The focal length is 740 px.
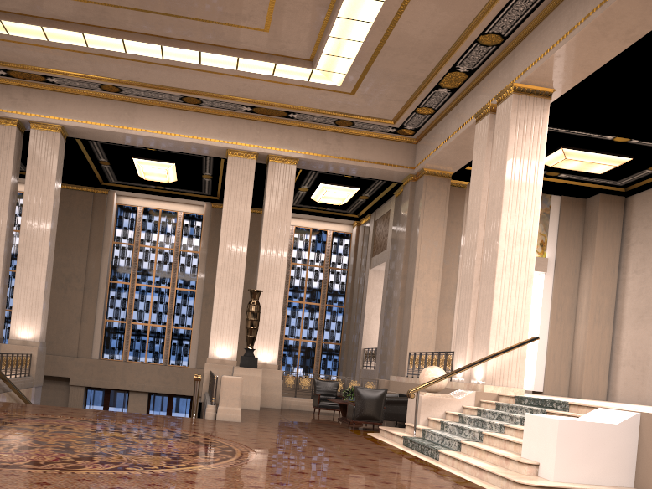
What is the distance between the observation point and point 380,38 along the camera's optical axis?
1447 centimetres

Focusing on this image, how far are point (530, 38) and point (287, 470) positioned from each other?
900 cm

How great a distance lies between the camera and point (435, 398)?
1239 cm

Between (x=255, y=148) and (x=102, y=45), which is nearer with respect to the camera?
(x=102, y=45)

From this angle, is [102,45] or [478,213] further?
[102,45]

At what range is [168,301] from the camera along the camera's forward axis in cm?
2542

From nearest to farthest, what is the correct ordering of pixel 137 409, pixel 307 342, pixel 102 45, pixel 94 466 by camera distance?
pixel 94 466 < pixel 102 45 < pixel 137 409 < pixel 307 342

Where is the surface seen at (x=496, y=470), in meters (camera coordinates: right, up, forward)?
(1.91, -2.51, 7.99)

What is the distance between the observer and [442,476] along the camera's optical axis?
27.0 feet

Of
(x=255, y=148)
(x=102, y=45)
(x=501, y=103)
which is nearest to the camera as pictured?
(x=501, y=103)

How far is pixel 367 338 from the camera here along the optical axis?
2377 cm

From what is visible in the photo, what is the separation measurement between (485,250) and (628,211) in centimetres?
803

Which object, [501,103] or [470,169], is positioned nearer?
[501,103]

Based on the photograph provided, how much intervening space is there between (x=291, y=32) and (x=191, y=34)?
2068 mm

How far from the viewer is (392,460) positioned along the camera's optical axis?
30.3 feet

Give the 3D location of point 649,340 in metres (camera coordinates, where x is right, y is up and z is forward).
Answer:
(7.80, -2.32, 17.84)

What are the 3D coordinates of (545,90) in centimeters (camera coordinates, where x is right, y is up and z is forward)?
(382, 265, 1354)

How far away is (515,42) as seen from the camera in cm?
1383

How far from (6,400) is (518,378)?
10119mm

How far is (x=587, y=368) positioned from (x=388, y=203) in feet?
25.1

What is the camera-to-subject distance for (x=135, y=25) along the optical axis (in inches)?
599

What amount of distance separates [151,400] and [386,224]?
32.2ft

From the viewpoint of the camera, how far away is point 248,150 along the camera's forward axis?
62.2 feet
